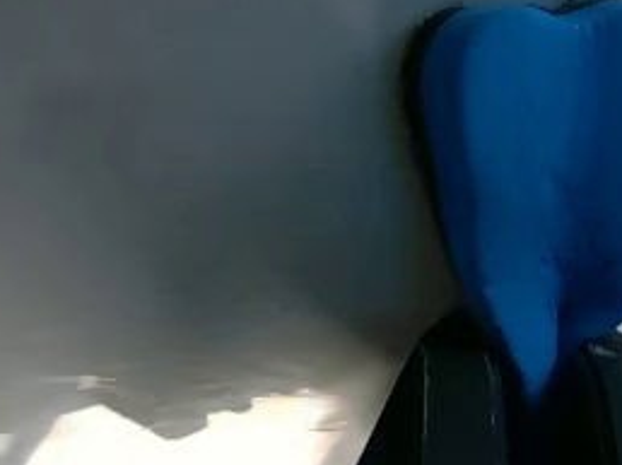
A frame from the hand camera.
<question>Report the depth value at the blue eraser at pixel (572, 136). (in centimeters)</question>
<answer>Its depth is about 10.5 centimeters.</answer>
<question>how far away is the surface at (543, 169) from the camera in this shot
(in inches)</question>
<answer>I'd say 4.1 inches.</answer>
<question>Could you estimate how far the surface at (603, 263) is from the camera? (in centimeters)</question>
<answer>Somewhere near 10.9 centimeters.</answer>
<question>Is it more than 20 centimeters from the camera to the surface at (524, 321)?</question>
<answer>No</answer>
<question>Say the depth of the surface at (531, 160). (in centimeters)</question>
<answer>Depth: 10.4 centimeters.</answer>
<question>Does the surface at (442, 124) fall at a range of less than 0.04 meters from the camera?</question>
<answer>No</answer>
